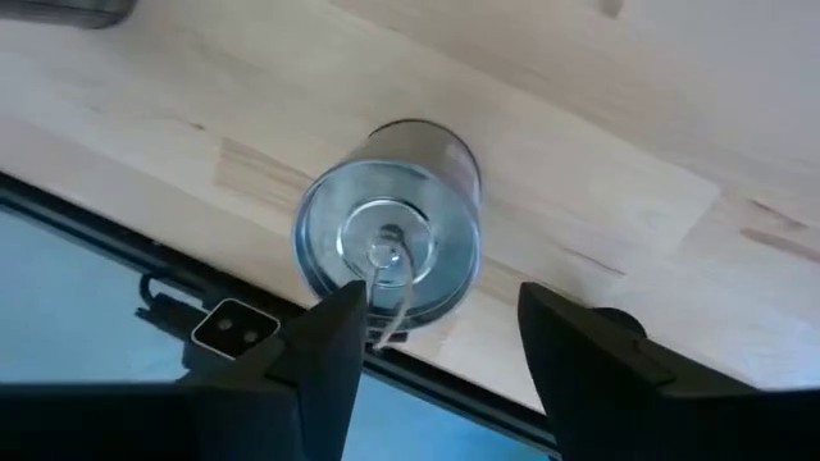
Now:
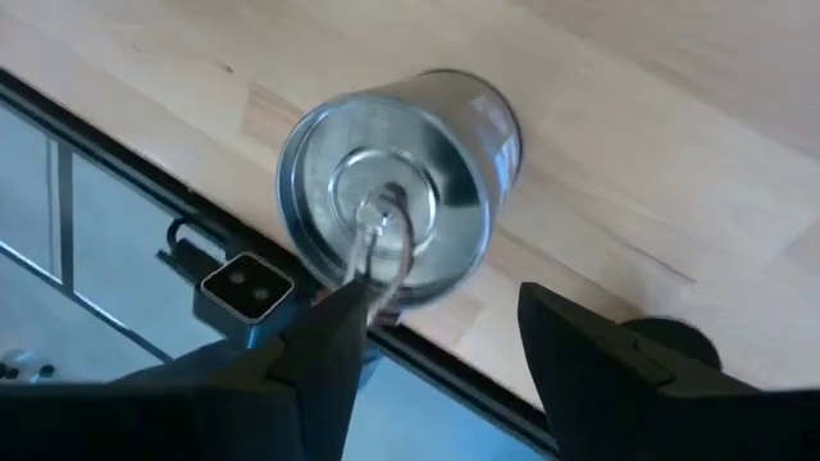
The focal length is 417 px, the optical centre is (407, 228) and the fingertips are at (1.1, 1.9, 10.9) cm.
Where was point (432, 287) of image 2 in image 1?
[433, 308]
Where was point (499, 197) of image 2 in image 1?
[480, 226]
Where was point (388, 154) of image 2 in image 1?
[389, 202]
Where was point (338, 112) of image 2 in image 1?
[343, 172]
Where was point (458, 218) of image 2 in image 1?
[451, 247]
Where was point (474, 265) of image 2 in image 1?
[471, 283]
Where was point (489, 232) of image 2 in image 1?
[480, 255]
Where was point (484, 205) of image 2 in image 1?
[475, 234]
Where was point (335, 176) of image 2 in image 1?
[342, 224]
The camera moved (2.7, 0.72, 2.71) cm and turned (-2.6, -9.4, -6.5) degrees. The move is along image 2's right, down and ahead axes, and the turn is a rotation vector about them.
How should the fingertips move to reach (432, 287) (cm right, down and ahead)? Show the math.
In image 1: (433, 308)
Lens distortion: small
Without the rotation = (433, 308) rotated by (2.6, 9.4, 6.5) degrees = (494, 296)
Parallax in x = 494 − 432 = 62 px
Pixels from centre = 494 − 407 = 87 px
Depth = (focal length × move right − pixels from centre × move ahead) ÷ parallax = (417 × 2.7 − 87 × 2.71) ÷ 62 = (1125.9 − 235.77) ÷ 62 = 890.13 ÷ 62 = 14.4 cm
Right of the camera = (x − centre x) × depth ÷ focal length = (432 − 407) × 14.4 ÷ 417 = 0.9 cm
Down from the camera = (y − centre y) × depth ÷ focal length = (287 − 228) × 14.4 ÷ 417 = 2.0 cm
Offset = (right, down, depth) − fingertips = (0.9, 2.0, 14.4) − (1.1, 1.9, 10.9) = (-0.2, 0.1, 3.5) cm
Between the fingers? no
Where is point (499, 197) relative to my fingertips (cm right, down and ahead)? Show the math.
In image 1: (480, 226)
Lens distortion: small
Without the rotation = (480, 226) rotated by (2.6, 9.4, 6.5) degrees = (554, 219)
Parallax in x = 554 − 499 = 55 px
Pixels from centre = 554 − 407 = 147 px
Depth = (focal length × move right − pixels from centre × move ahead) ÷ parallax = (417 × 2.7 − 147 × 2.71) ÷ 55 = (1125.9 − 398.37) ÷ 55 = 727.53 ÷ 55 = 13.2 cm
Right of the camera = (x − centre x) × depth ÷ focal length = (499 − 407) × 13.2 ÷ 417 = 2.9 cm
Down from the camera = (y − centre y) × depth ÷ focal length = (197 − 228) × 13.2 ÷ 417 = -1.0 cm
Offset = (right, down, depth) − fingertips = (2.9, -1.0, 13.2) − (1.1, 1.9, 10.9) = (1.8, -2.9, 2.3) cm
Between the fingers? no
